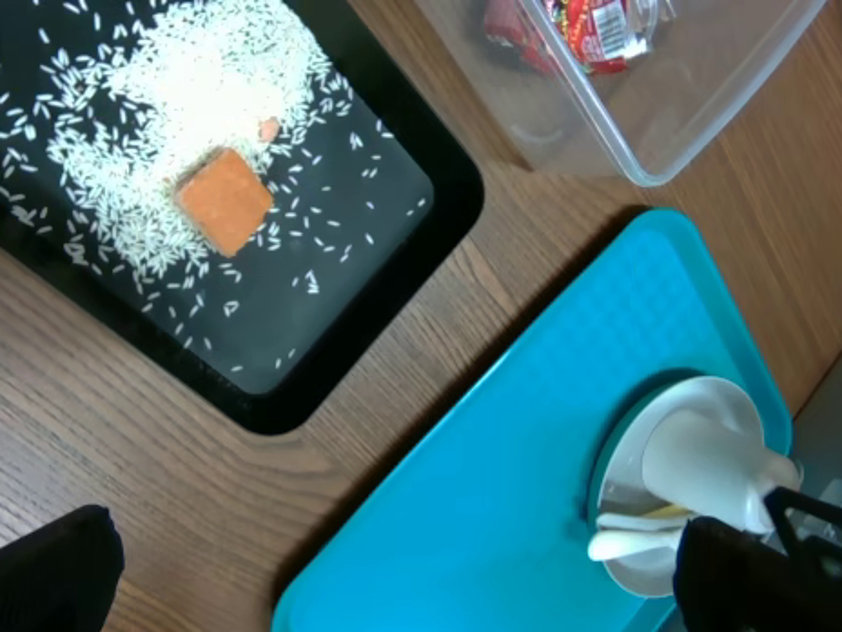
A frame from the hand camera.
Tell me whether the black tray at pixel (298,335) sits left of the fingers.
Answer: Yes
Give the along-axis distance from the fingertip plane to the black tray. Round it. Say it as you would aloud.
Answer: Twenty-three centimetres
